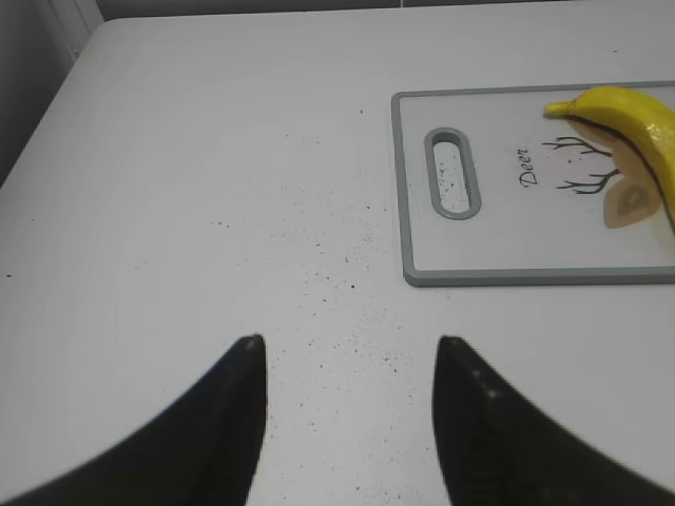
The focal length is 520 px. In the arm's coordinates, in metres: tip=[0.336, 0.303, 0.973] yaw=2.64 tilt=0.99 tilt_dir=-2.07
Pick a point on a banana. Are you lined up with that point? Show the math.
Banana: pixel (627, 111)
Spot straight below the gripper: below the image
Error right in the image ≈ 0.246 m
Error up in the image ≈ 0.314 m
Image right, in the arm's axes = (cos(yaw), sin(yaw)) = (cos(2.64), sin(2.64)) = (-0.877, 0.481)
Image up, in the arm's axes = (-sin(yaw), cos(yaw)) = (-0.481, -0.877)
Move = error right × image right + error up × image up = 0.246 × (-0.877, 0.481) + 0.314 × (-0.481, -0.877) = (-0.367, -0.157) m
Target = tip + move = (0.336, 0.303) + (-0.367, -0.157) = (-0.031, 0.146) m
Distance to move = √((-0.367)² + (-0.157)²) = 0.399 m
Lined up (within 0.02 m)? 0.399 ≥ 0.02, so no
